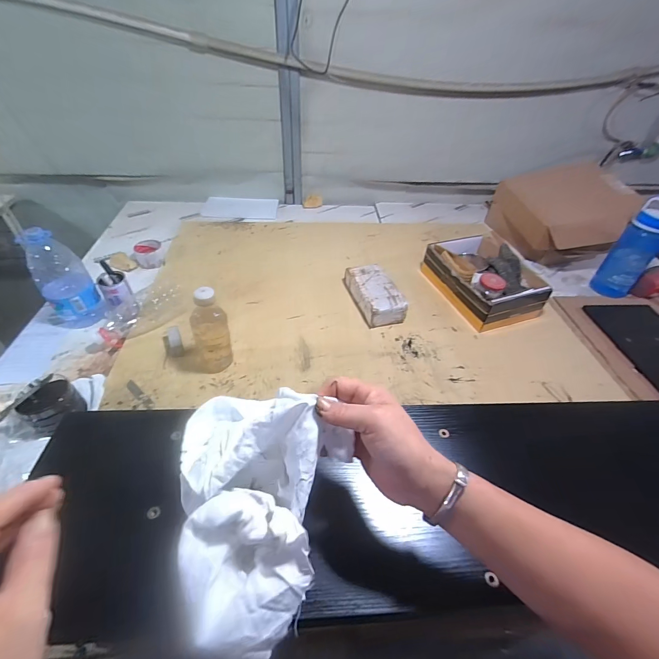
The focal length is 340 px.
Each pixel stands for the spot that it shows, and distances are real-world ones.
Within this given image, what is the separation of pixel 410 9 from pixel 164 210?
114.0 cm

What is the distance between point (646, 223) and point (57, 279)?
1.688m

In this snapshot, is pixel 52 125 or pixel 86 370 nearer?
pixel 86 370

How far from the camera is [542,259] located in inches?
50.93

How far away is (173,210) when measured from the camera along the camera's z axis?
4.637 ft

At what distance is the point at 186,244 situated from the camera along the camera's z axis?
1183 mm

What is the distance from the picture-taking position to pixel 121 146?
1.343 meters

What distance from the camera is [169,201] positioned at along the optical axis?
1.495 meters

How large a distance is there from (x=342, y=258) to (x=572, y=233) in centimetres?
77.8

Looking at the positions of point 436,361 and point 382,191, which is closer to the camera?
point 436,361

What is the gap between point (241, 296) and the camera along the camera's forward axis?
984mm

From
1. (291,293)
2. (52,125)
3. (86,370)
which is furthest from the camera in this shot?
(52,125)

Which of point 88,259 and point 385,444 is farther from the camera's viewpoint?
point 88,259

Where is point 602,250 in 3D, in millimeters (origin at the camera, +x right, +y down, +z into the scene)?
(1084, -313, 1350)

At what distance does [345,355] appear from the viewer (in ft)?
2.773

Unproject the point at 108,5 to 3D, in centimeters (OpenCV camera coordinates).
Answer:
(-68.5, -100.6, 105.2)

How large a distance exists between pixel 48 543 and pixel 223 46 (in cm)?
141.0

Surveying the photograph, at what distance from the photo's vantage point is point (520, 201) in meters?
1.261

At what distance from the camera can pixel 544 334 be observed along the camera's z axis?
1006 mm

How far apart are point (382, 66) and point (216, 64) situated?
589 millimetres

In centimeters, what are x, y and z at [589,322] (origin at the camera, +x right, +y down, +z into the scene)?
(81.4, -2.2, 106.2)

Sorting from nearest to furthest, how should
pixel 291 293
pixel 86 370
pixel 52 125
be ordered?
1. pixel 86 370
2. pixel 291 293
3. pixel 52 125

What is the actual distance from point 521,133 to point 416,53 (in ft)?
2.741
